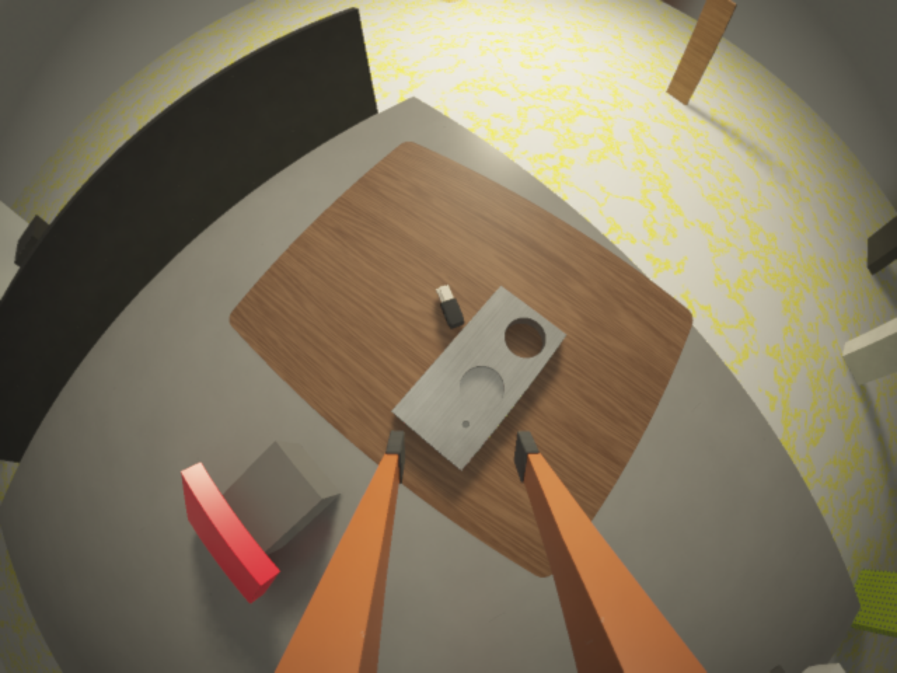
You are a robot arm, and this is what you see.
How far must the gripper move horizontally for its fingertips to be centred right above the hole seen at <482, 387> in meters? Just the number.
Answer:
0.056
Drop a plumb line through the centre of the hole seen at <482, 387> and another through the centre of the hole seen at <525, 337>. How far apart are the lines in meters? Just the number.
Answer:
0.059
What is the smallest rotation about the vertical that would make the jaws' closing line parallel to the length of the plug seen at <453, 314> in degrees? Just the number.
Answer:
69
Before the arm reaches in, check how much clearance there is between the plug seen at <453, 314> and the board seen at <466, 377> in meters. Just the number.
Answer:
0.005
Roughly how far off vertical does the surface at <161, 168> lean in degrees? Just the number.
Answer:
0
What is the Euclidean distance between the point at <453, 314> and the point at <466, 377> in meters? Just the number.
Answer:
0.058
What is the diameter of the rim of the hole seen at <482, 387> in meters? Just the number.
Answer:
0.038
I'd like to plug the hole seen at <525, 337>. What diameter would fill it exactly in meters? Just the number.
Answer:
0.038
